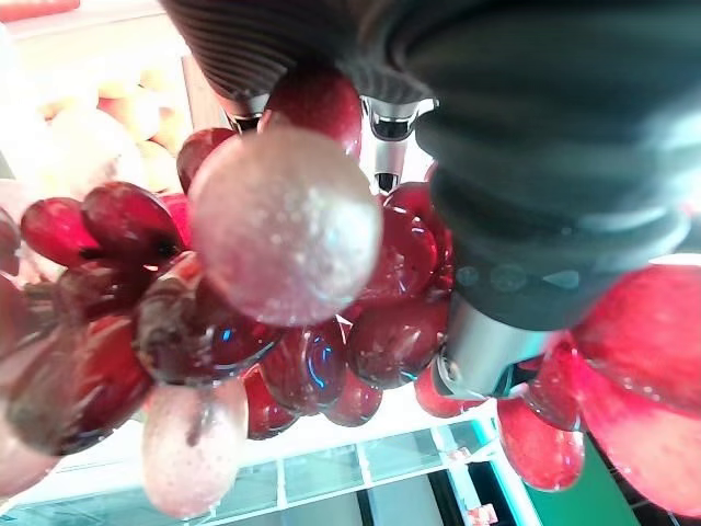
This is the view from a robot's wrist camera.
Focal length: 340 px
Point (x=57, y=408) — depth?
6 cm
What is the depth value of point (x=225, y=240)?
6 cm
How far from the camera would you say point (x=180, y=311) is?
7 cm
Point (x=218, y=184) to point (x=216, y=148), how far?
2 cm
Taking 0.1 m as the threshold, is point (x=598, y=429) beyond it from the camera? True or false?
false
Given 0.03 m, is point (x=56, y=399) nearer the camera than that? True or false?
false
